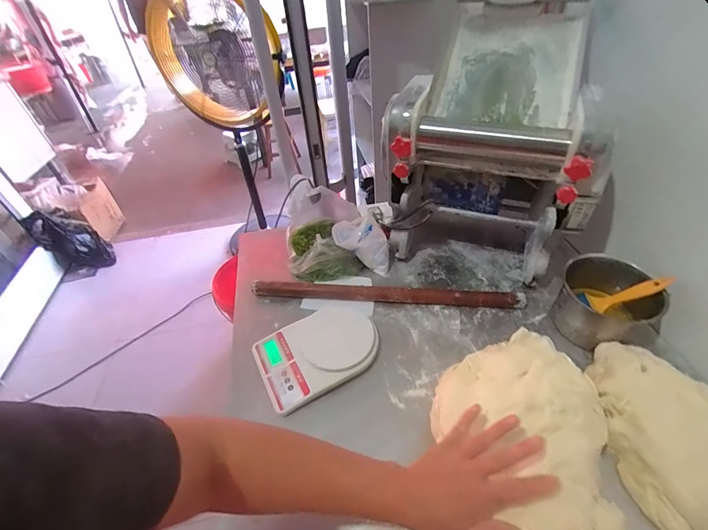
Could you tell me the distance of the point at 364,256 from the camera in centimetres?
76.9

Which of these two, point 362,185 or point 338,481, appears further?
point 362,185

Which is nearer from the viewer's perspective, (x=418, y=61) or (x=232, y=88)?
(x=418, y=61)

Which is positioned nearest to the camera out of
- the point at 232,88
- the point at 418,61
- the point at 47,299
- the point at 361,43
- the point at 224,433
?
the point at 224,433

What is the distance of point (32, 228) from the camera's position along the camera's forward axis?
6.093 feet

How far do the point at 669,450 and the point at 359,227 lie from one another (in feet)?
1.931

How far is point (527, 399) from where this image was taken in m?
0.456

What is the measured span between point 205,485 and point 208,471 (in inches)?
0.53

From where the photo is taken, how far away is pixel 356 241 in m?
0.727

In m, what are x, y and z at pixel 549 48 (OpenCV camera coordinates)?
(0.369, -0.409, 0.633)

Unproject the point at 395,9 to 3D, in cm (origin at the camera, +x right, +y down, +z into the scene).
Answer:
(12.2, -74.8, 99.2)

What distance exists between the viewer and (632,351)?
1.793 ft

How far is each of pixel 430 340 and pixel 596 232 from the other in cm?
42.3

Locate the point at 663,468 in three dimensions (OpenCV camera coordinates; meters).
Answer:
(0.400, 0.263, 0.440)

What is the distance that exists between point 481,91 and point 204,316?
158.1 cm

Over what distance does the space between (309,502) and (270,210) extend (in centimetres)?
209.4

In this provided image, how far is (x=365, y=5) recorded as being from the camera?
1.033 m

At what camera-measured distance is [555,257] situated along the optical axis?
2.333 feet

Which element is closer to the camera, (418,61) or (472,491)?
(472,491)

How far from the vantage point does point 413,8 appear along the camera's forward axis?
97.3cm

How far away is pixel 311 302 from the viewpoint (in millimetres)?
746

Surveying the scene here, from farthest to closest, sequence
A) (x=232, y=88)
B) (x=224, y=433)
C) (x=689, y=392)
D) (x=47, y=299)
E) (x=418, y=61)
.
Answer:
(x=47, y=299), (x=232, y=88), (x=418, y=61), (x=689, y=392), (x=224, y=433)

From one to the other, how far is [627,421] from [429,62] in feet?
3.540
